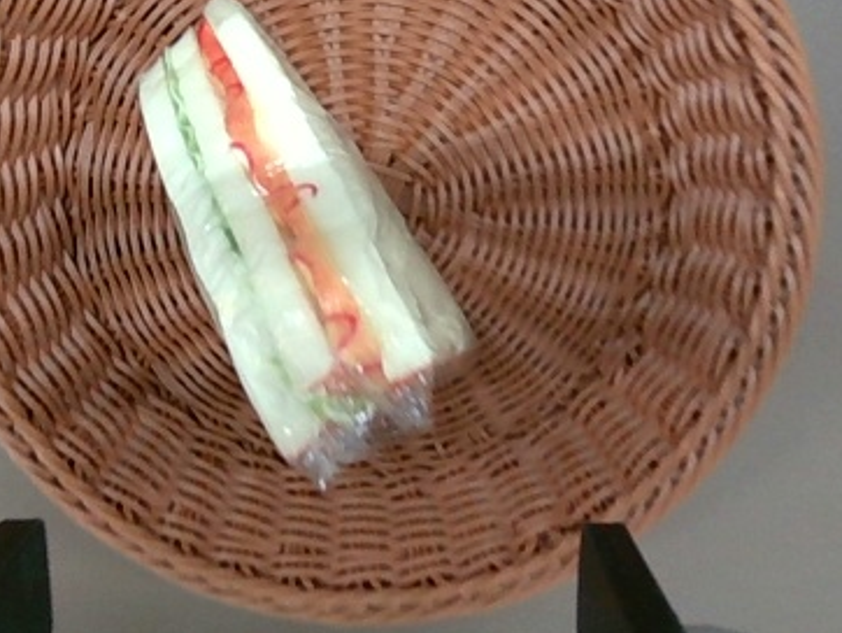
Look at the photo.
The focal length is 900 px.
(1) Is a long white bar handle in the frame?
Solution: No.
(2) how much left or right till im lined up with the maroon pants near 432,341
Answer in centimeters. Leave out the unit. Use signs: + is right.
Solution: Not found.
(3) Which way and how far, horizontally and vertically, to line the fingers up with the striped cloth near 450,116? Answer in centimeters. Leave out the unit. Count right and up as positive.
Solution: Not in this picture.
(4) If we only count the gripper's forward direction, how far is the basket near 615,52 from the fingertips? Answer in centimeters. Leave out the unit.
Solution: 17.0
